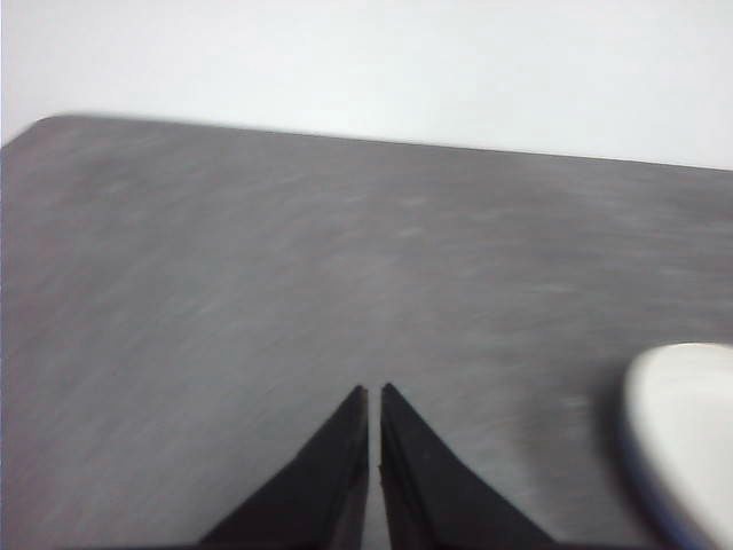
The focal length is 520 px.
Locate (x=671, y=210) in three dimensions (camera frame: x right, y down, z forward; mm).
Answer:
(374, -83, 660)

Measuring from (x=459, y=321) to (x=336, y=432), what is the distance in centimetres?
31.9

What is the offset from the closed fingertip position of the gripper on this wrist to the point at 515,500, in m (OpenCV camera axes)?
(0.075, 0.091, 0.157)

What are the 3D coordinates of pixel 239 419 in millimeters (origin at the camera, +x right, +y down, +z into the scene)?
(-78, 83, 301)

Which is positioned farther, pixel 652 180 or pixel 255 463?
pixel 652 180

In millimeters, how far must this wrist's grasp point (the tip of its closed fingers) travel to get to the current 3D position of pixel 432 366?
241

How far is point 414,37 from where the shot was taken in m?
0.673

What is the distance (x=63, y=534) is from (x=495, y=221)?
0.465m

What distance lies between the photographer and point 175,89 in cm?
67.1

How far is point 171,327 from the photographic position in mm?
360

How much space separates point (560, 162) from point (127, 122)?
59.6cm

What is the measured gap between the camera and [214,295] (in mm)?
395

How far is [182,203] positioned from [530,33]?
0.498 m

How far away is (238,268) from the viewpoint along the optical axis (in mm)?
429

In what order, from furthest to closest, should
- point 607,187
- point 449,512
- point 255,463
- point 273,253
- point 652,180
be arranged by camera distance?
point 652,180, point 607,187, point 273,253, point 255,463, point 449,512

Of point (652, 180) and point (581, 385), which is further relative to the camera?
point (652, 180)

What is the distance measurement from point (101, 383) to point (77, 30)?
50.4 centimetres

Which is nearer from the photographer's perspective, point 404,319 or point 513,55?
point 404,319

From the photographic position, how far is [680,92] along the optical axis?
0.759m

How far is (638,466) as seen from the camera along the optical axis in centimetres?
29.1

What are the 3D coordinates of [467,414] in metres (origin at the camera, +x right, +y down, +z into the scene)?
(0.058, 0.087, 0.327)

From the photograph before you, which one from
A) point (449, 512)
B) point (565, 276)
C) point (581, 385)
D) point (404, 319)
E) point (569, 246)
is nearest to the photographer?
point (449, 512)

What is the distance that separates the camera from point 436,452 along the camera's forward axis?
8.9 cm

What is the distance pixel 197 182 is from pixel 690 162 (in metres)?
0.745

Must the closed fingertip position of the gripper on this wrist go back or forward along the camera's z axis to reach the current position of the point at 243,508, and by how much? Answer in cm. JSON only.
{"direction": "back", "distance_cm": 4.8}

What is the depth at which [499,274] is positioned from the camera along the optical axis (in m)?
0.475

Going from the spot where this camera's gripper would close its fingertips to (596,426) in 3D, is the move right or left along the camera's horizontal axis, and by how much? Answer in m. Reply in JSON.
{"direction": "right", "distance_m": 0.140}
